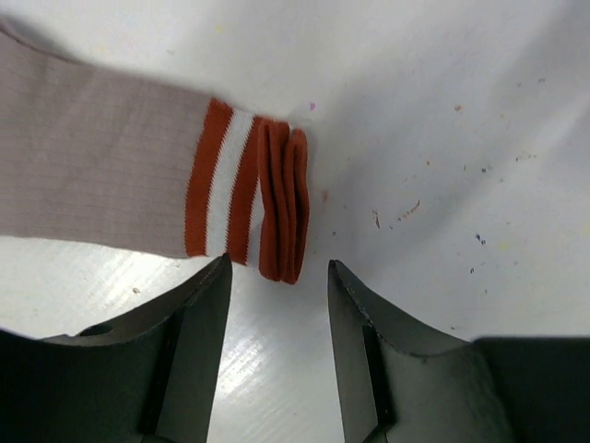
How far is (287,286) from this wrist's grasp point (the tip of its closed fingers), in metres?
0.032

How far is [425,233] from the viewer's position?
17.4 centimetres

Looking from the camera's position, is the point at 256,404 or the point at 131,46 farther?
the point at 256,404

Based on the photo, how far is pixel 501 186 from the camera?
0.560 feet

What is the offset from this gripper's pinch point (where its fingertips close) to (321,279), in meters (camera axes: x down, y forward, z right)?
(0.009, 0.028, 0.019)

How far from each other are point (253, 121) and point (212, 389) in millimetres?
112

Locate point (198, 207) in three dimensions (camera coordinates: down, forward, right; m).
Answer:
(-0.008, 0.172, -0.045)

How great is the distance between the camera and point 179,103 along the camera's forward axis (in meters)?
0.165

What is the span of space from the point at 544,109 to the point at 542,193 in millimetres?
39

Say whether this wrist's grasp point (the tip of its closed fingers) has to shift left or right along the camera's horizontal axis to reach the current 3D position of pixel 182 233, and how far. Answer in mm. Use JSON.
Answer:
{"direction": "left", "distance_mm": 47}

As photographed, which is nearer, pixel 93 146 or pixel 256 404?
pixel 93 146

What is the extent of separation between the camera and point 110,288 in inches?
7.02

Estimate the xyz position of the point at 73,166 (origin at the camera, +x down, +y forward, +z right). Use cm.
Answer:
(-2.7, 16.9, -10.4)

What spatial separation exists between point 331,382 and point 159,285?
0.101m

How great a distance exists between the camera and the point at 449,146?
168 mm

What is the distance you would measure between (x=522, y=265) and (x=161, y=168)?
0.181m

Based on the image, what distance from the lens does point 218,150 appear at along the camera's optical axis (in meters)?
0.167

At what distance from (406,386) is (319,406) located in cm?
15.6

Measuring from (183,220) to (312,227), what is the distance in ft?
0.203

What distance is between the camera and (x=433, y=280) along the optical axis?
0.584 ft

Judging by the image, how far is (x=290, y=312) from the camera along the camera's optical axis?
0.180 m

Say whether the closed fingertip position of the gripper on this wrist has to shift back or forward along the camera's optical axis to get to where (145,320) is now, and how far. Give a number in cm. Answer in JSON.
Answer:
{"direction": "back", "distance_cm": 6.7}

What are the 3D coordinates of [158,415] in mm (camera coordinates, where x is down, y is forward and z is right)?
(39, 72, -27)

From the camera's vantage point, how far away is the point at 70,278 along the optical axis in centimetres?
17.8
